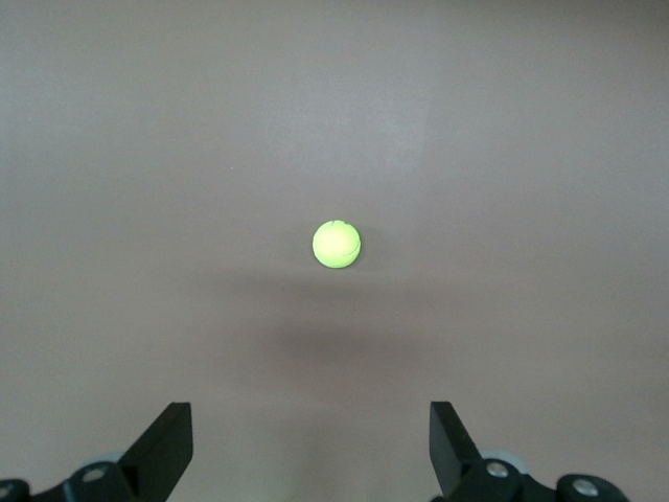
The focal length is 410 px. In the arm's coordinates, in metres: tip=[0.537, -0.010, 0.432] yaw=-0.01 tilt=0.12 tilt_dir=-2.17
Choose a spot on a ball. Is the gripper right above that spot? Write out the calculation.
Ball: at (337, 245)
Going straight down, the gripper lands at: (349, 247)
Error right in the image ≈ -0.016 m
Error up in the image ≈ 0.005 m
Image right, in the arm's axes = (cos(yaw), sin(yaw)) = (cos(-0.01), sin(-0.01)) = (1.000, -0.010)
Image up, in the arm's axes = (-sin(yaw), cos(yaw)) = (0.010, 1.000)
Move = error right · image right + error up · image up = -0.016 · (1.000, -0.010) + 0.005 · (0.010, 1.000) = (-0.016, 0.005) m
Goal = tip + move = (0.537, -0.010) + (-0.016, 0.005) = (0.521, -0.005) m
Length of the move = √((-0.016)² + 0.005²) = 0.017 m
Lined up (within 0.02 m)? 0.017 < 0.02, so yes
